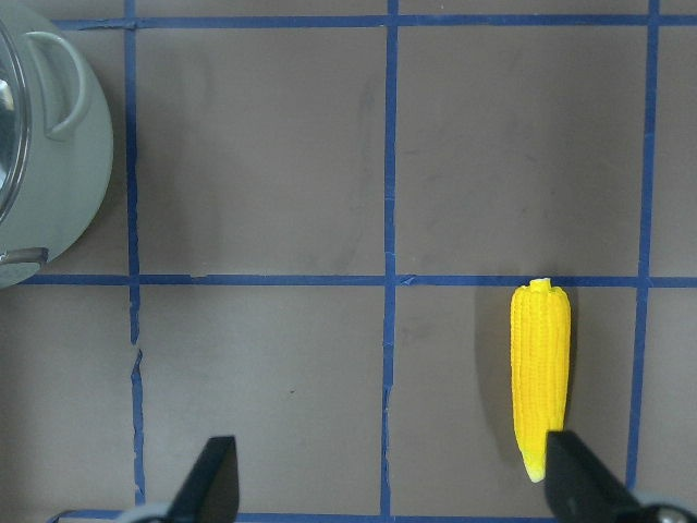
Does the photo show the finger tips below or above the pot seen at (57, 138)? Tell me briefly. The finger tips appear below the pot seen at (57, 138) in the photo.
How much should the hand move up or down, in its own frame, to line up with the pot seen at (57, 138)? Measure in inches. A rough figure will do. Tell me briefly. The pot seen at (57, 138) is 5 inches up.
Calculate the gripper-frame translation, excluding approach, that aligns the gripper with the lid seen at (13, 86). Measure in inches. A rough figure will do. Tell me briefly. Go 9 inches to the left and 6 inches up.
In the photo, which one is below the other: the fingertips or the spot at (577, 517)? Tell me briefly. The spot at (577, 517) appears below the fingertips in the photo.
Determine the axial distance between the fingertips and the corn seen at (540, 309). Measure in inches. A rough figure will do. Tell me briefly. 11 inches in the pointing direction.
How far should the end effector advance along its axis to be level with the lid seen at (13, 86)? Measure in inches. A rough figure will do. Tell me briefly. The lid seen at (13, 86): 8 inches.
